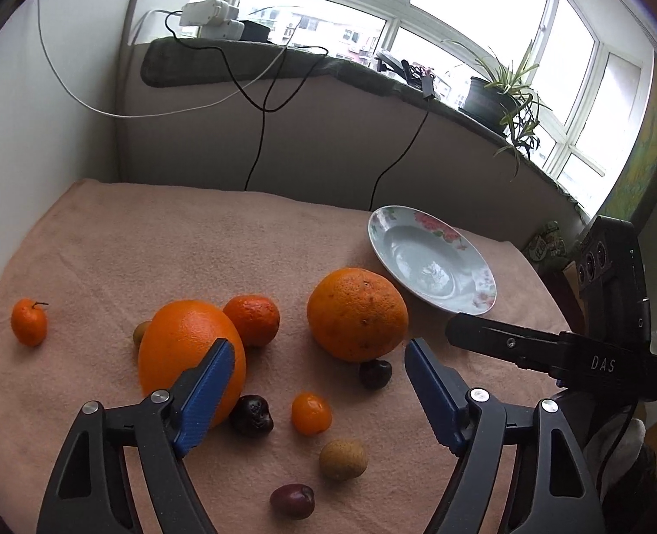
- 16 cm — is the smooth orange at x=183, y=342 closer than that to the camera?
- yes
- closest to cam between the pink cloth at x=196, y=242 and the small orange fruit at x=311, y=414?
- the small orange fruit
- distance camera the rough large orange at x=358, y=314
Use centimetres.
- 16.8 cm
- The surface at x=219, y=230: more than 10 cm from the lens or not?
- yes
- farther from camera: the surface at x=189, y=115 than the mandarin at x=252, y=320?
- yes
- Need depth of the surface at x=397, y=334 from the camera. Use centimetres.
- 17.6 cm
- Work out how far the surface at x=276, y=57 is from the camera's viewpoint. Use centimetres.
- 30.0 cm
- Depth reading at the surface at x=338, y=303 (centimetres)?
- 17.3 cm
